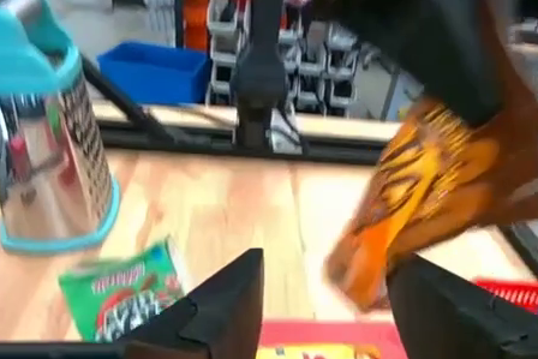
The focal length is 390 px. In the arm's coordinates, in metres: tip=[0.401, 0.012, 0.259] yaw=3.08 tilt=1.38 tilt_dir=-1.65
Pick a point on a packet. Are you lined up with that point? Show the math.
Packet: at (436, 195)
Where the gripper would land if lowered straight down: below the image
Offset right in the image ≈ 0.032 m
Offset up in the image ≈ 0.015 m
Image right, in the arm's axes = (cos(yaw), sin(yaw)) = (cos(3.08), sin(3.08)) = (-0.998, 0.062)
Image up, in the arm's axes = (-sin(yaw), cos(yaw)) = (-0.062, -0.998)
Move = offset right × image right + offset up × image up = 0.032 × (-0.998, 0.062) + 0.015 × (-0.062, -0.998) = (-0.033, -0.013) m
Goal = tip + move = (0.401, 0.012) + (-0.033, -0.013) = (0.368, -0.001) m
Distance to move = √((-0.033)² + (-0.013)²) = 0.035 m
Lined up (within 0.02 m)? 0.035 ≥ 0.02, so no
